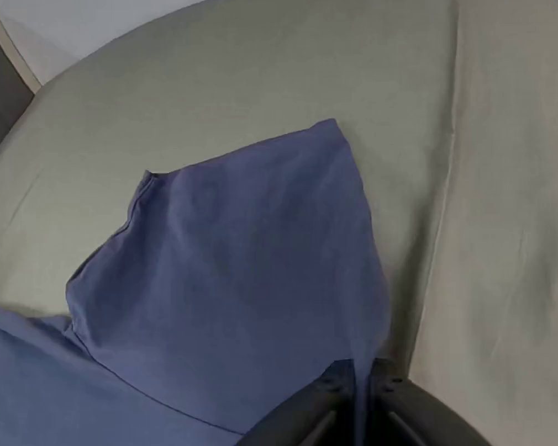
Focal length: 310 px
Camera distance of the spot at pixel <417, 239>?
5.9 in.
How far back from the lens is the spot at pixel <272, 365>?
5.5 in.
Please determine how far apart the spot at pixel <417, 239> and the spot at pixel <353, 29> are.
10.5 in.
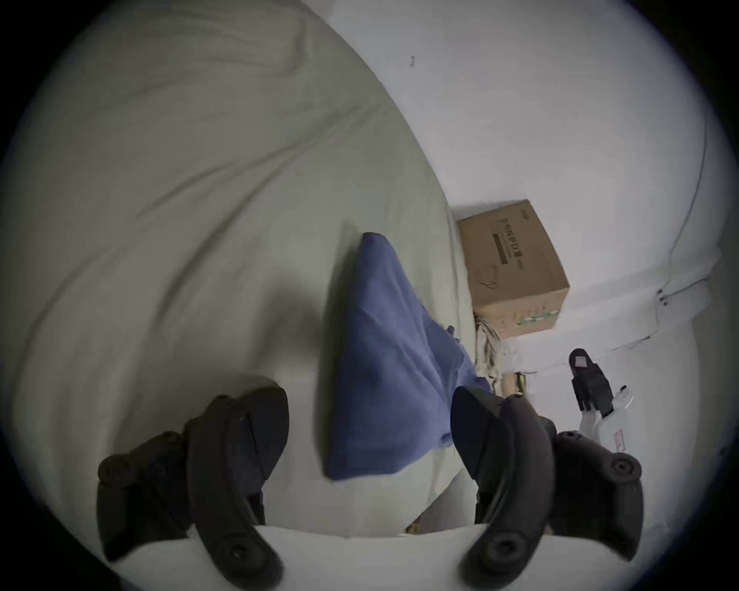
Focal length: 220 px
Camera distance of the spot at pixel <542, 304>?
33.4 in.
How far back from the lens is the spot at pixel <517, 140>?
27.6 in.
Please determine how far apart the spot at pixel <332, 418> and the spot at pixel <517, 140> are.
48.3 in.
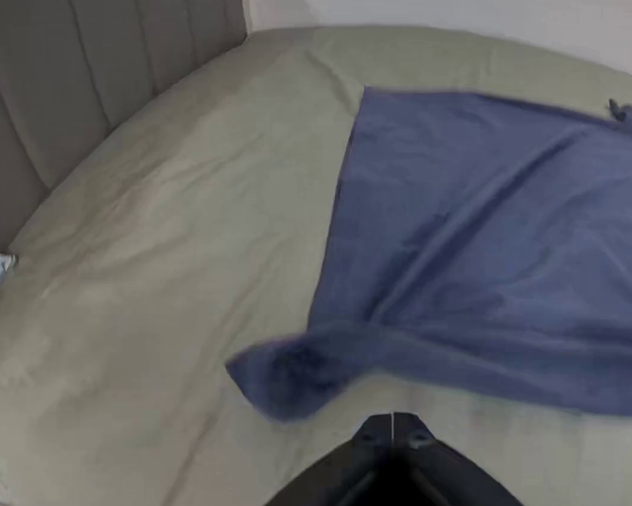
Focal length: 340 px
Camera distance of the spot at pixel <390, 377>?
7.1 in.
How far back from the lens is the spot at pixel <613, 505>?
3.8 in.
Please determine how far apart the spot at pixel <191, 152> and the spot at pixel <290, 276> are.
9.6 in.
